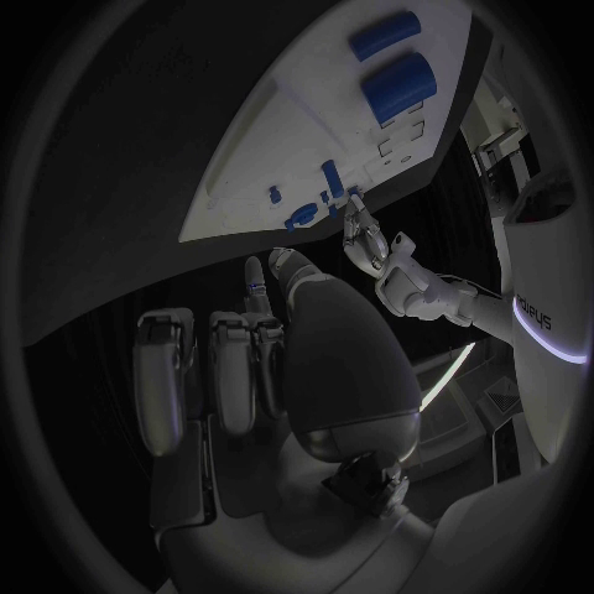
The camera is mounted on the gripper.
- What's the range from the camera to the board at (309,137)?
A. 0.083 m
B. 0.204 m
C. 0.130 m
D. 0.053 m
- C
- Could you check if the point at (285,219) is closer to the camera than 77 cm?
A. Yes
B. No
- A
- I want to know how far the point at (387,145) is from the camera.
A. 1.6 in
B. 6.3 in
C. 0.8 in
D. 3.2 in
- B
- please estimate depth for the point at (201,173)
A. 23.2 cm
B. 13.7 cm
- B
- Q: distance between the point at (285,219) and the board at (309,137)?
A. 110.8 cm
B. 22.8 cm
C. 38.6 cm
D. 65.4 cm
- B
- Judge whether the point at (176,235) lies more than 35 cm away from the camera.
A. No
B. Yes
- A
